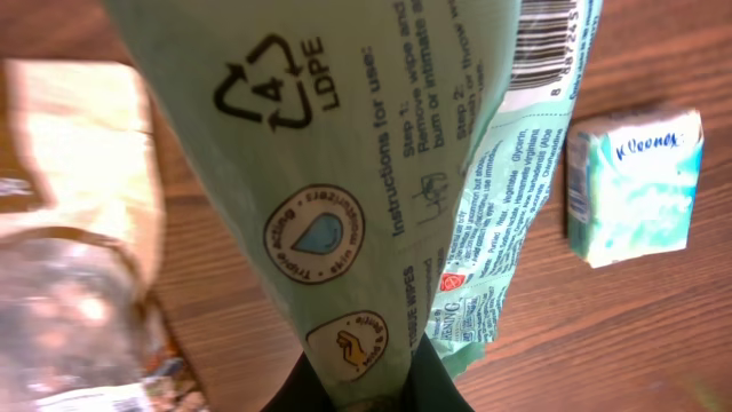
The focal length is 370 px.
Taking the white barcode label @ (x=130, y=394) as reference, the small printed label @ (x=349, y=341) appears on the right side in the photo.
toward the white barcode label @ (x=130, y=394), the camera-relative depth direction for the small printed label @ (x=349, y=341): farther
